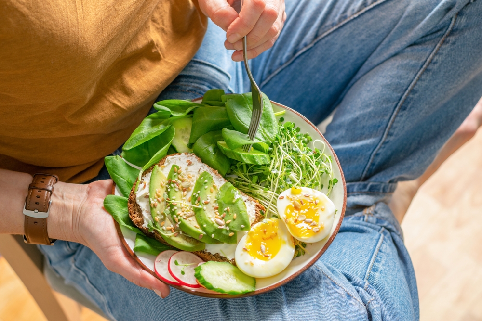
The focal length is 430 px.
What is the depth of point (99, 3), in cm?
37.3
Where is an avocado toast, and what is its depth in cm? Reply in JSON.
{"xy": [192, 208], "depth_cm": 41.0}
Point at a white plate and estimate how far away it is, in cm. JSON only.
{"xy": [298, 261], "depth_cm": 40.9}
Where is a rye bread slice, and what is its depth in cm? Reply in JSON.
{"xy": [156, 235], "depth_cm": 41.1}
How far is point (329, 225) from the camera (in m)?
0.405
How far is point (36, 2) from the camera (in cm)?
33.7
